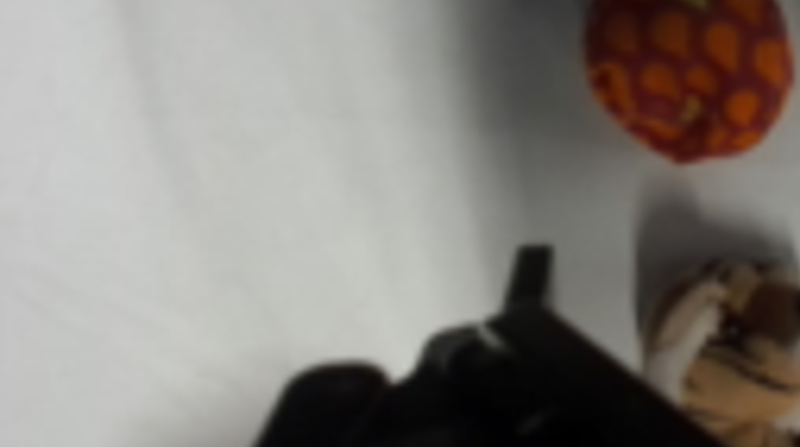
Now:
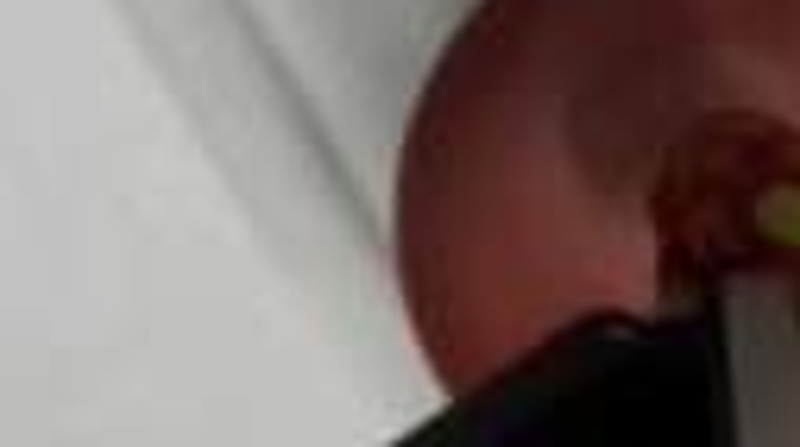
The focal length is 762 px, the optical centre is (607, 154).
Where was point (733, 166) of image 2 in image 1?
moved
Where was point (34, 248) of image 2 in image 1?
out of view
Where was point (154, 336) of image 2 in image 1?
out of view
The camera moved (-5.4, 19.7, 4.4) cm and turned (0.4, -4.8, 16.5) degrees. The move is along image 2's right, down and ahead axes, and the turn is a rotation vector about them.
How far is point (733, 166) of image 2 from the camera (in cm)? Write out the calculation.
Same point in image 1: it moved, so can't triangulate
Depth ≈ 14.7 cm
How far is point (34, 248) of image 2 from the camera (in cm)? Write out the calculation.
Same point in image 1: out of view, so can't triangulate
Depth ≈ 26.0 cm
